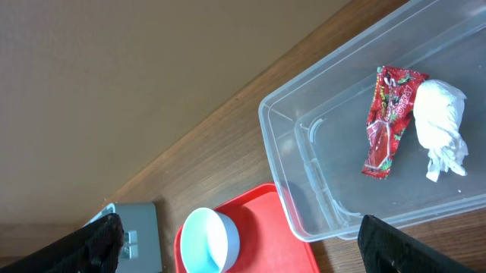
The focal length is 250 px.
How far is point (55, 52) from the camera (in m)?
0.35
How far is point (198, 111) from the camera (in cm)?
54.6
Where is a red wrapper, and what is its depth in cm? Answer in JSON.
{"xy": [399, 80], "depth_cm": 29.5}
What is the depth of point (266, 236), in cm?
39.3
